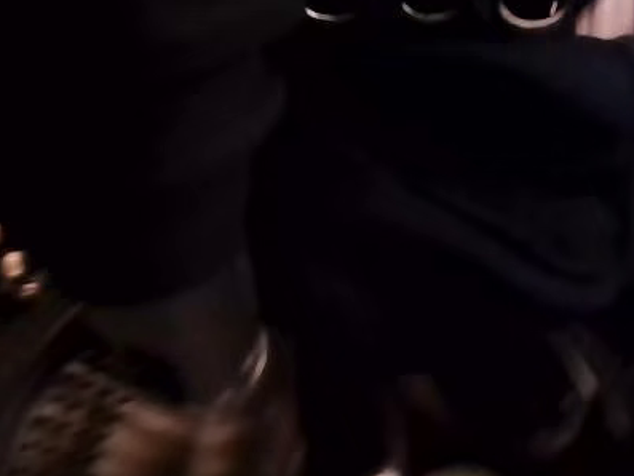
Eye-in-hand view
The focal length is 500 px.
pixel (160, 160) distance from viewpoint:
2.6 inches
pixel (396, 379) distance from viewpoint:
5.3 inches
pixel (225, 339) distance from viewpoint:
3.9 inches
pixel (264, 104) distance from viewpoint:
2.8 inches
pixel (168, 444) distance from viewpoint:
5.9 inches
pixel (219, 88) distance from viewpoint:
2.6 inches
